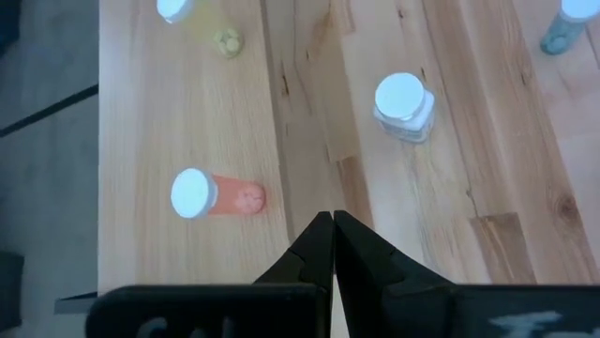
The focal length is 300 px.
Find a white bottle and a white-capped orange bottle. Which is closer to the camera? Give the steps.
White bottle: at (403, 111), depth: about 24.6 cm
White-capped orange bottle: at (207, 193), depth: about 15.8 cm
Comparison: 15.8 < 24.6
Closer to the camera: white-capped orange bottle
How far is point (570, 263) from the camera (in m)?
0.254
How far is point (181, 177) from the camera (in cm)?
16.5
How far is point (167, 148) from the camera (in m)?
0.258
